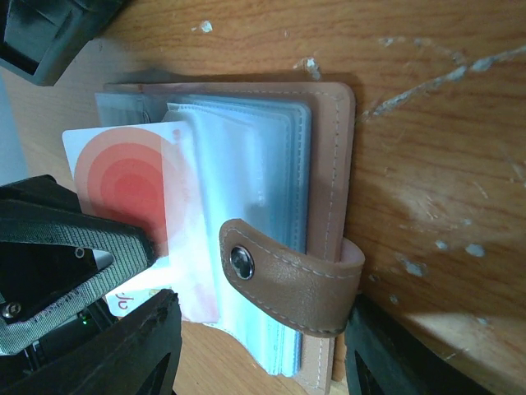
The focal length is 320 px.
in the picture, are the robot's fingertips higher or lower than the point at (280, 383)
Higher
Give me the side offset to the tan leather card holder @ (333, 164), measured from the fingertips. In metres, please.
0.017 m to the right
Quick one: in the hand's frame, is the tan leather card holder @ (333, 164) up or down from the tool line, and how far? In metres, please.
0.042 m up
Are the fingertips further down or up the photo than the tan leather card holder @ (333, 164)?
Down
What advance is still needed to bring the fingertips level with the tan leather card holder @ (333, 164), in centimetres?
Approximately 0.8 cm
